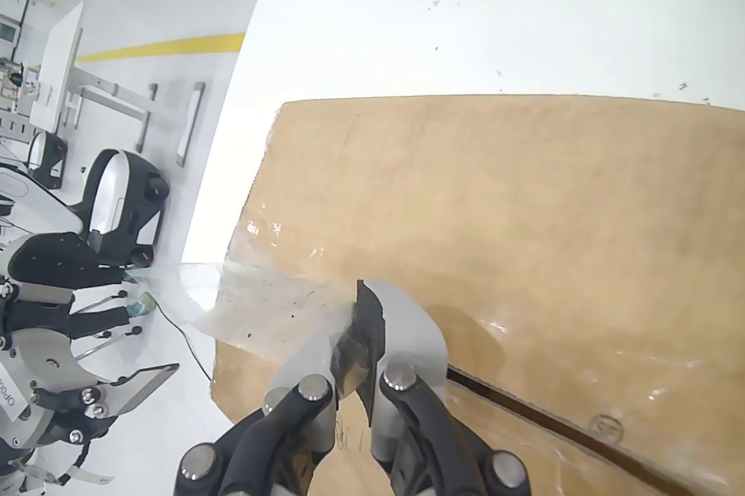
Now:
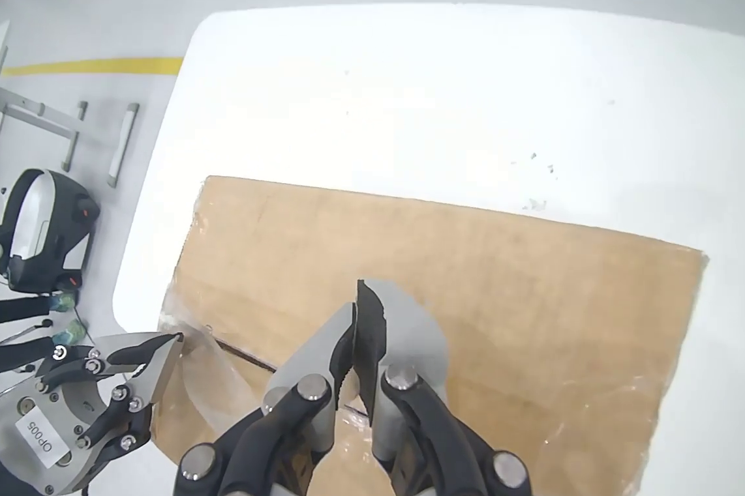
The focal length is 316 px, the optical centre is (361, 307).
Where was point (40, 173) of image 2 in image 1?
[115, 153]
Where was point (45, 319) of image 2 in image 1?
[120, 290]
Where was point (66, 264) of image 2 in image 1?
[139, 240]
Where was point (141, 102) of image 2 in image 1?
[206, 80]
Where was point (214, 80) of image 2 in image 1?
[281, 32]
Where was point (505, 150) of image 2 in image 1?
[639, 77]
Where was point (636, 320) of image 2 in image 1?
out of view
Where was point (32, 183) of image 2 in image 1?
[109, 162]
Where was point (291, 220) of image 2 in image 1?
[387, 138]
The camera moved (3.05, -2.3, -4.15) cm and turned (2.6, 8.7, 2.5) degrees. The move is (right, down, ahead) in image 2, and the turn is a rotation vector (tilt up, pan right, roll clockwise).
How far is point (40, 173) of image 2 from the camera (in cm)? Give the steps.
Same point in image 1: (115, 153)
Lens distortion: too large to triangulate
Depth by eye ≈ 155.0 cm
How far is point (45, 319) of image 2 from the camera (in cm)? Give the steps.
Same point in image 1: (120, 290)
Lens distortion: too large to triangulate
Depth by eye ≈ 185.6 cm
